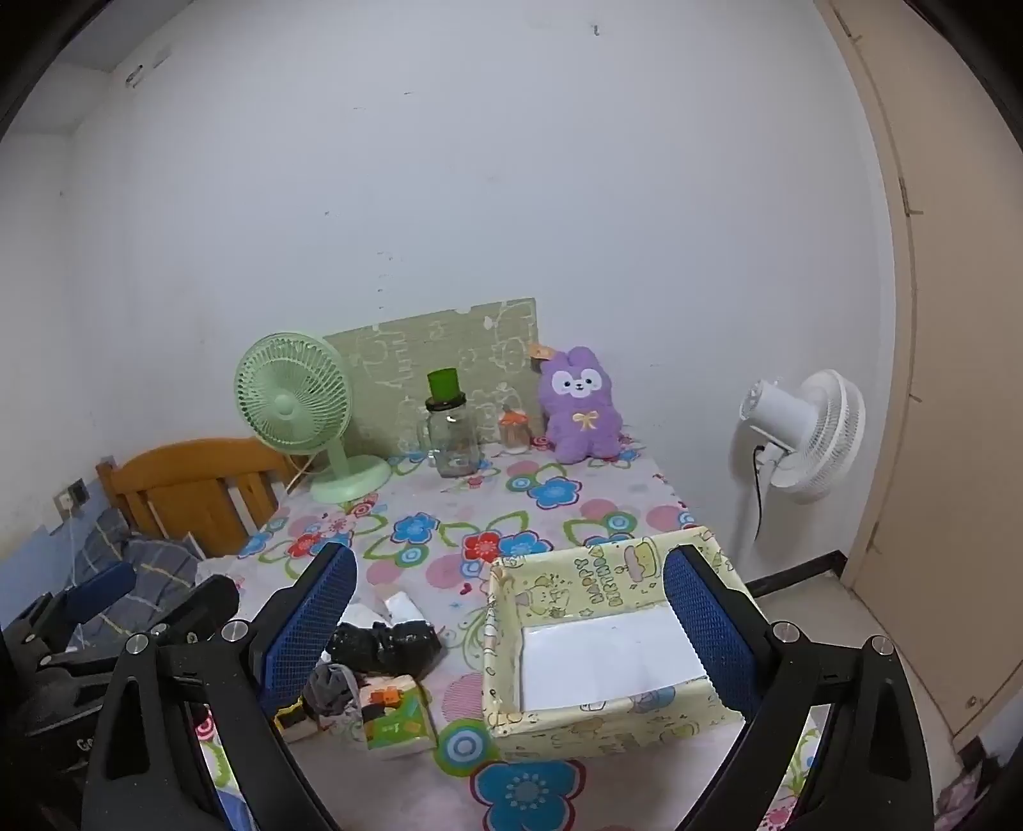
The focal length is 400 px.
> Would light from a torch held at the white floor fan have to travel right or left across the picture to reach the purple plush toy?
left
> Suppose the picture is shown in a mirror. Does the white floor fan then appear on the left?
yes
